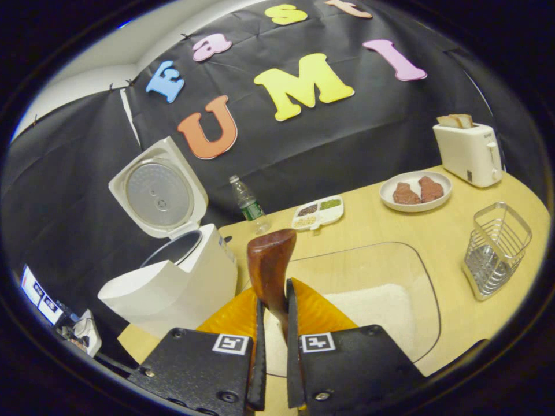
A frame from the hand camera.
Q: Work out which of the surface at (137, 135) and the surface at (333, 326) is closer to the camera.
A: The nearer one is the surface at (333, 326).
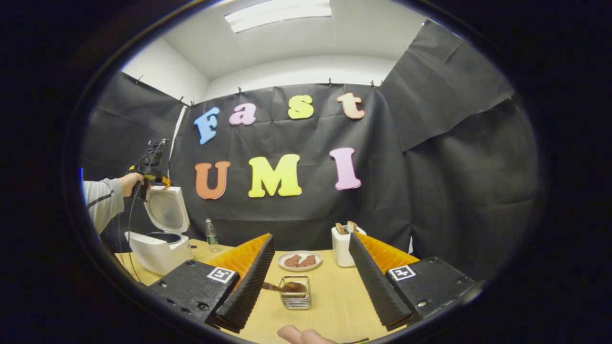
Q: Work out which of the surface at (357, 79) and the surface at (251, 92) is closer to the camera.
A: The nearer one is the surface at (251, 92).
